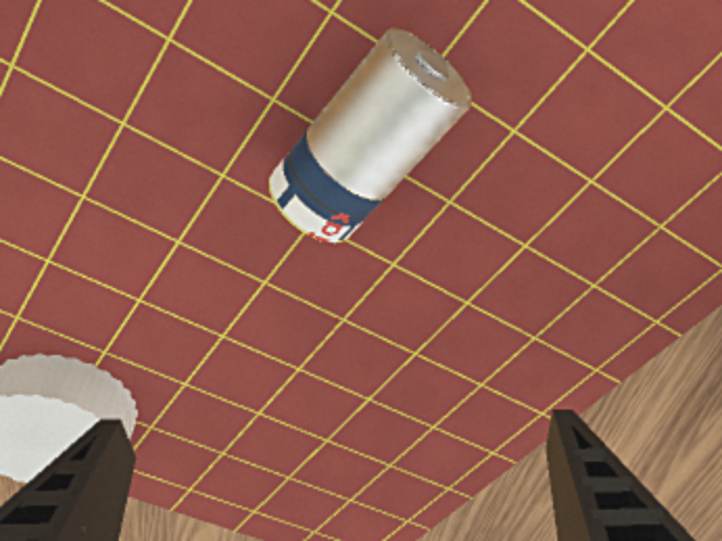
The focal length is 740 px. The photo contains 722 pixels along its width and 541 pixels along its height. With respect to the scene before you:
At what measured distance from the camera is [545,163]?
0.200 metres

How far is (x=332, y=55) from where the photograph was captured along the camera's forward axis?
0.182 meters

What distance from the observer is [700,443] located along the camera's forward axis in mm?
281

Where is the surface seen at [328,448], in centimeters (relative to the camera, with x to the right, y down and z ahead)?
(-1.2, 6.7, 28.7)

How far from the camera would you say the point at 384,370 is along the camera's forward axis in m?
0.258

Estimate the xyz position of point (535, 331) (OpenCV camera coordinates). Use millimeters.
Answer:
(58, 20, 243)

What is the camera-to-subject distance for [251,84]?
188mm

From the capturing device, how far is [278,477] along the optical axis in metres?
0.300

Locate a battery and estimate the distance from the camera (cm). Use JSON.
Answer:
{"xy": [368, 136], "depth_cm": 16.8}

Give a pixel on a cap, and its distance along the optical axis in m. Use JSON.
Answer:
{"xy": [40, 412], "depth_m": 0.250}

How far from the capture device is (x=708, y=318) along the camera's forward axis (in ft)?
0.779

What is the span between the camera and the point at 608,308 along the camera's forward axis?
0.235 meters
